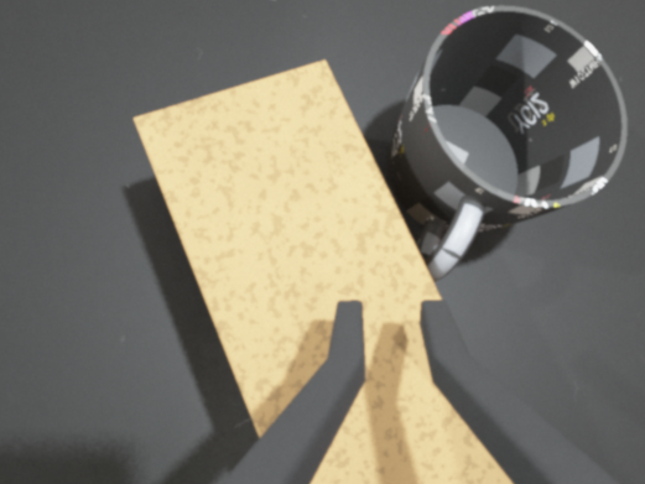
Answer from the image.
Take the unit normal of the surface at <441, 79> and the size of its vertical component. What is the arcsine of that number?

6 deg

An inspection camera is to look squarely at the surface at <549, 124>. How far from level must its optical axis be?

6 deg

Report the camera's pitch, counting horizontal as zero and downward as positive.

75 deg

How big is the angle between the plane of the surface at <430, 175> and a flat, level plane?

86 deg

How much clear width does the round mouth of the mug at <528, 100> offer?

80mm

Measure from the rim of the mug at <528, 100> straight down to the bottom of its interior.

71mm

